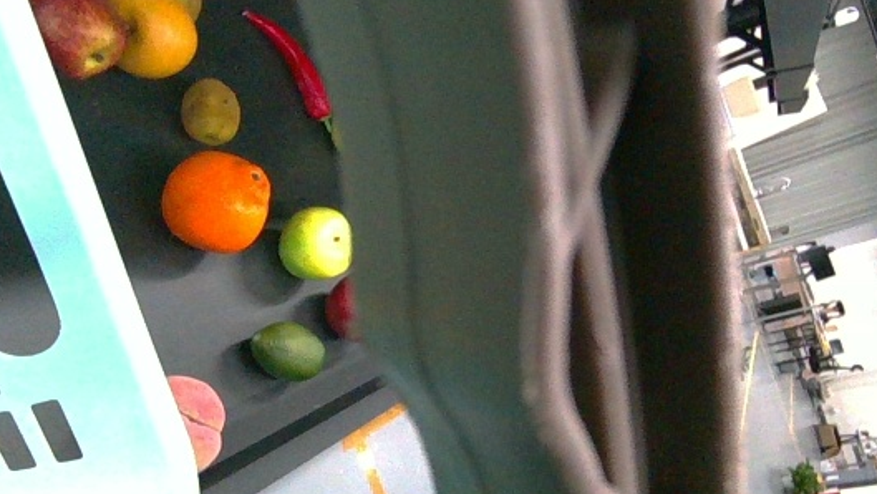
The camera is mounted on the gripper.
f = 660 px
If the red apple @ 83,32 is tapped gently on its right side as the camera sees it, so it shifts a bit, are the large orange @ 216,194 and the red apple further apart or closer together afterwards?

further apart

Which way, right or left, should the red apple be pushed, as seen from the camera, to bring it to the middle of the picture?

right

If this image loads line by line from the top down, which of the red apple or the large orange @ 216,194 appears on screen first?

the red apple

